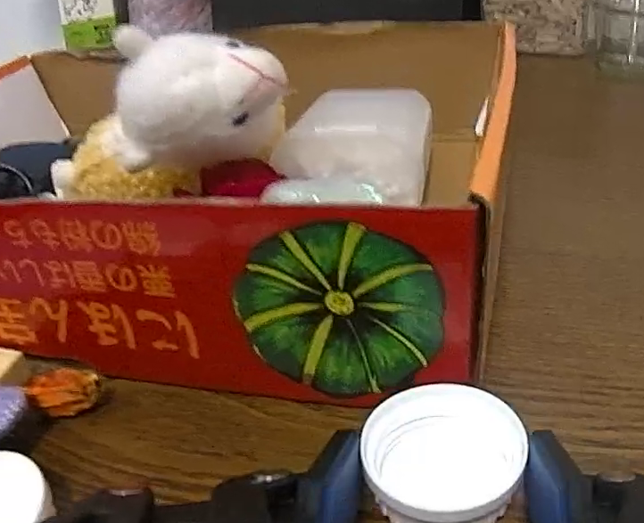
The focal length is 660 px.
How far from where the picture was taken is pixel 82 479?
189 millimetres

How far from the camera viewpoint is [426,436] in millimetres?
124

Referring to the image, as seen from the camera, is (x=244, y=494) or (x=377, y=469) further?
(x=377, y=469)

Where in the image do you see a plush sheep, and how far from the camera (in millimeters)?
[194, 102], 228 millimeters

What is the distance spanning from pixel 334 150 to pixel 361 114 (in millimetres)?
32

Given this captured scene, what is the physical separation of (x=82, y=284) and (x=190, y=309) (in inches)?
1.53

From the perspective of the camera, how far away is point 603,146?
36.5 cm

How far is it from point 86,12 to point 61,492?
672mm

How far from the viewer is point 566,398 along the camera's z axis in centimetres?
19.5

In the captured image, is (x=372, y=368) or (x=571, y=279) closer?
(x=372, y=368)

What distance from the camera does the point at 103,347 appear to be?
217 mm

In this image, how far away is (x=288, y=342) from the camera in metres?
0.19

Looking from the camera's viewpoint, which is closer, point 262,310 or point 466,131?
point 262,310

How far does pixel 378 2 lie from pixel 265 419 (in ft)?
1.56

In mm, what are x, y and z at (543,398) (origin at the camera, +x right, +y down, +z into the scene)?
(69, 43, 197)

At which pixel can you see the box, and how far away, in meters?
(132, 289), 0.197 meters

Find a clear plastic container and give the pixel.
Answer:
(355,137)

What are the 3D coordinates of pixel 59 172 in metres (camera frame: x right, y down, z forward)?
(-0.128, -0.043, 0.300)

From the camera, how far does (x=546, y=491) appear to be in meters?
0.10

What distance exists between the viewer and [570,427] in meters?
0.18
